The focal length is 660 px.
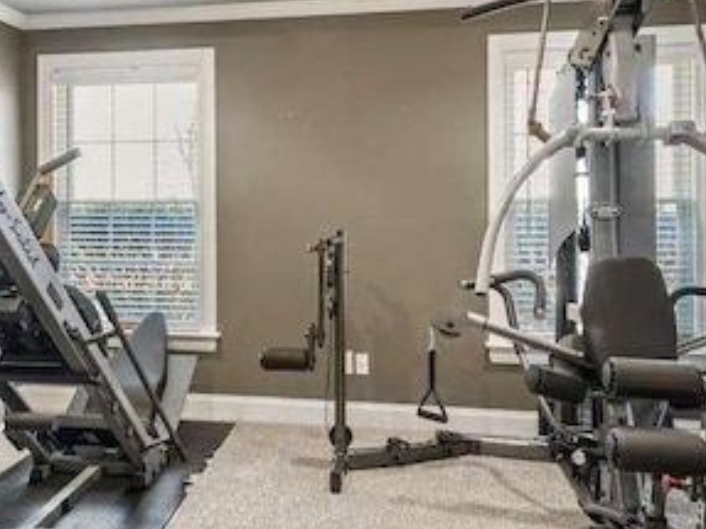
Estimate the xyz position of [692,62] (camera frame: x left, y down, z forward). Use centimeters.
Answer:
(-187, -114, 385)

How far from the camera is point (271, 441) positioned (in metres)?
3.79

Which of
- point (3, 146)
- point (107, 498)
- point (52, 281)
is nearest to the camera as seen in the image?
point (52, 281)

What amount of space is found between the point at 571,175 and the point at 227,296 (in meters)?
2.15

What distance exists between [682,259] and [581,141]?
1.70 m

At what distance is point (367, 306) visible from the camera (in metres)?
4.03

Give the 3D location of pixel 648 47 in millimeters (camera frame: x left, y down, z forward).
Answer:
(-1138, -858, 2670)

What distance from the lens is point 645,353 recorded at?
8.24 feet

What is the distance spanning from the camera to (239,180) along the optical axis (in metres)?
4.04

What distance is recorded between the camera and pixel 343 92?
12.9 feet

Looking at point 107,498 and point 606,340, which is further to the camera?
point 107,498

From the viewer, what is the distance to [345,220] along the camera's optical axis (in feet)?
13.1

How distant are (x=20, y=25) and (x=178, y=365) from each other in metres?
2.44

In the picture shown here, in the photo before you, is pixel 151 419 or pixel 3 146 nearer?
pixel 151 419

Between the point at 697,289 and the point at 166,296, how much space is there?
2.91 metres

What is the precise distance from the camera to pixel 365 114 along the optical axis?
12.9 ft

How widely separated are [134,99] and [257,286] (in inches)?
56.9

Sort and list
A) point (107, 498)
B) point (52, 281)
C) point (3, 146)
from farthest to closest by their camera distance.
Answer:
point (3, 146)
point (107, 498)
point (52, 281)

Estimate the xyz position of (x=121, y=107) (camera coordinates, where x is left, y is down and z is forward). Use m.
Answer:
(1.51, -1.03, 4.06)

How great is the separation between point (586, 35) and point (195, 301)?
265 cm

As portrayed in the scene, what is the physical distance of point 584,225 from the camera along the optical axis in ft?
9.82

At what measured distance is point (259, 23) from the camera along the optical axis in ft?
12.9

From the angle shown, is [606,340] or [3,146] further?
[3,146]
